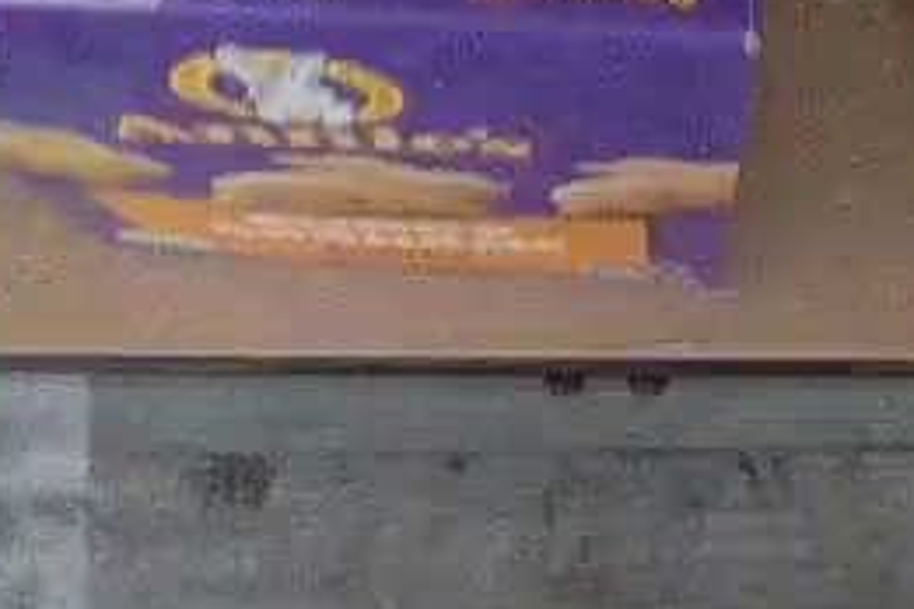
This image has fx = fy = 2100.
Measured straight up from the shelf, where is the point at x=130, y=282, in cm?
Its height is 0.0 centimeters.
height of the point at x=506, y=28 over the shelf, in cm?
Its height is 20.0 centimeters.
